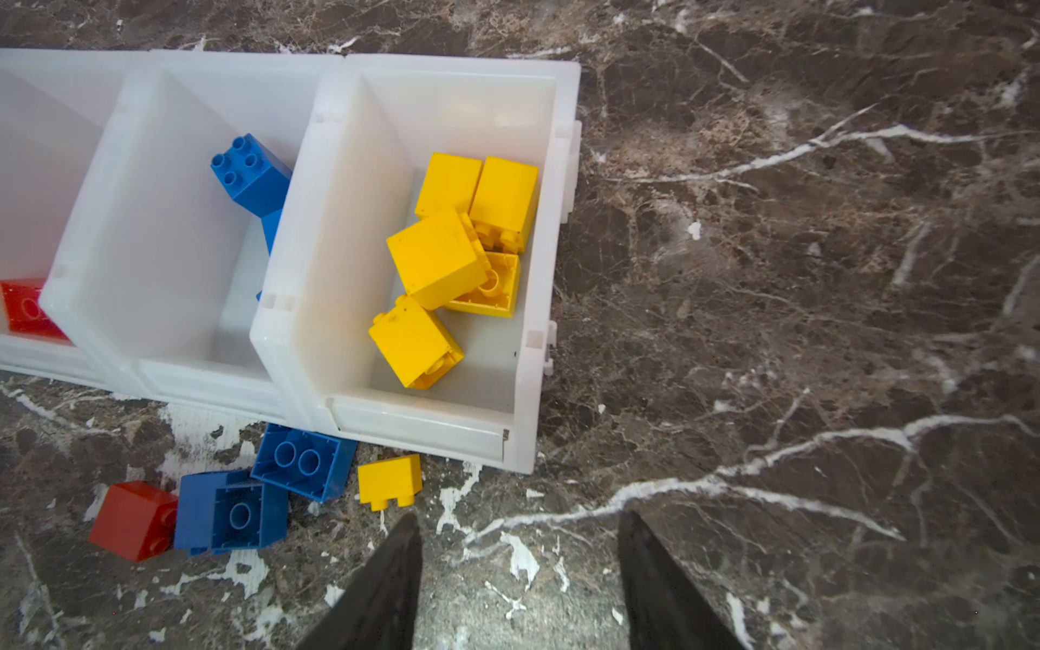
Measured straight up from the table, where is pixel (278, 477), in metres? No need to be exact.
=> 0.02 meters
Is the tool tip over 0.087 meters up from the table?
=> yes
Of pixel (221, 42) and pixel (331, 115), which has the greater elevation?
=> pixel (331, 115)
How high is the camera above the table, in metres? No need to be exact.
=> 0.22 meters
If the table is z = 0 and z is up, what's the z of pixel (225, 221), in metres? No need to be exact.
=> 0.02 meters
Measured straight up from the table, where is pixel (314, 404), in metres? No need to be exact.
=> 0.05 meters
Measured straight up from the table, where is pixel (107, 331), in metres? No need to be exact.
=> 0.06 meters
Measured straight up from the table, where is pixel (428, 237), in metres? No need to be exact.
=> 0.06 meters
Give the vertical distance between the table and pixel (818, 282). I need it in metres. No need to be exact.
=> 0.00 meters
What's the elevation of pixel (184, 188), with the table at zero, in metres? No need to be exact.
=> 0.05 meters
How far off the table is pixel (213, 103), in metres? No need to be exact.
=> 0.06 meters
